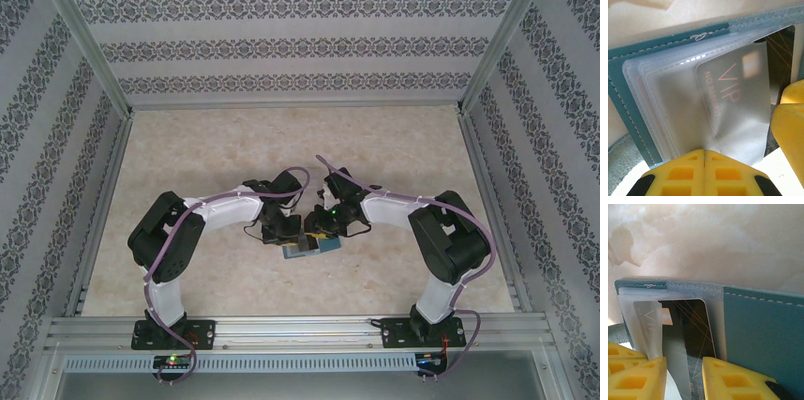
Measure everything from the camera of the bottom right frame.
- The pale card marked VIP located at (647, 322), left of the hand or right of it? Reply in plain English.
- With respect to the fingers, the pale card marked VIP located at (647, 322) is located on the left.
